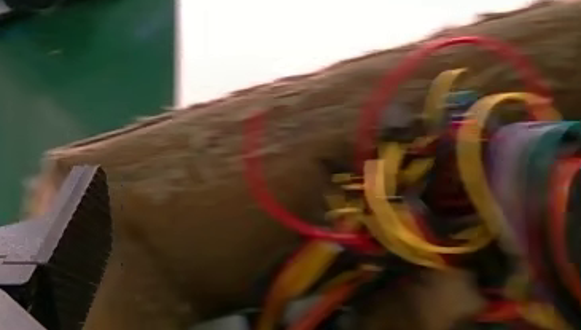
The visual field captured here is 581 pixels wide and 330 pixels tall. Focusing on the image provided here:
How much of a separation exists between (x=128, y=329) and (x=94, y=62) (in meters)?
1.62

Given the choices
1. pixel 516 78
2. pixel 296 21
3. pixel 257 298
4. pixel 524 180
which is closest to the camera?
pixel 524 180

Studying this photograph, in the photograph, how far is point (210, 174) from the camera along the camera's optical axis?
0.29m

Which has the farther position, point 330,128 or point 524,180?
point 330,128

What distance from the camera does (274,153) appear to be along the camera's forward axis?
0.948 ft

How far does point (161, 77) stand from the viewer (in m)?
1.72

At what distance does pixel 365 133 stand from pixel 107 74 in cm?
160.2

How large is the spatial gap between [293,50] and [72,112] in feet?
3.90

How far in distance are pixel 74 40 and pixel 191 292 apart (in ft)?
5.51

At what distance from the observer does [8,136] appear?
175.0 centimetres

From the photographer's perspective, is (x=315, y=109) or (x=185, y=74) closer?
(x=315, y=109)

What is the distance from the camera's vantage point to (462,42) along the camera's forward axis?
0.26 m

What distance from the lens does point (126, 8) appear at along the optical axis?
1.92 metres

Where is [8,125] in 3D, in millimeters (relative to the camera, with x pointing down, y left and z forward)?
(-103, 723, 1777)

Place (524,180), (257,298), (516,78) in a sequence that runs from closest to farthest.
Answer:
(524,180) < (516,78) < (257,298)

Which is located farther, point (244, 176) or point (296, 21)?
point (296, 21)

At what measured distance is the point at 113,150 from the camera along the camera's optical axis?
0.937ft

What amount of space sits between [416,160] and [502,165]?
54 millimetres

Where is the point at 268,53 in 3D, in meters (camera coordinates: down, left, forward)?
(-0.111, 0.022, 0.689)

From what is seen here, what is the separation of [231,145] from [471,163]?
0.10 metres

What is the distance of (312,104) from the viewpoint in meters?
0.28

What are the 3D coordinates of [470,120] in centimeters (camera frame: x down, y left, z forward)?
(-1.5, -6.2, 23.7)

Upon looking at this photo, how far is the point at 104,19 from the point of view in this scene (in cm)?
191.7
